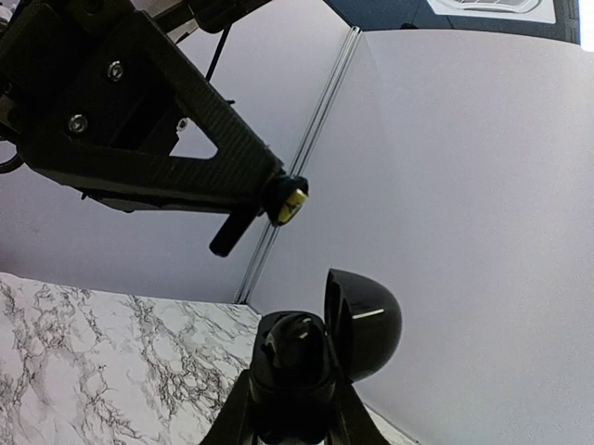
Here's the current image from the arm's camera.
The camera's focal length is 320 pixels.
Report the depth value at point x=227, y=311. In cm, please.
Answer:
82.3 cm
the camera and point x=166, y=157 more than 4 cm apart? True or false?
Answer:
true
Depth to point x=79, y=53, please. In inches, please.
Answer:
3.2 in
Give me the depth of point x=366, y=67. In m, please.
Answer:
0.879 m
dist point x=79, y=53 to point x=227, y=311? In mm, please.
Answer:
805 mm
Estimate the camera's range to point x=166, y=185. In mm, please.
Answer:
83 mm
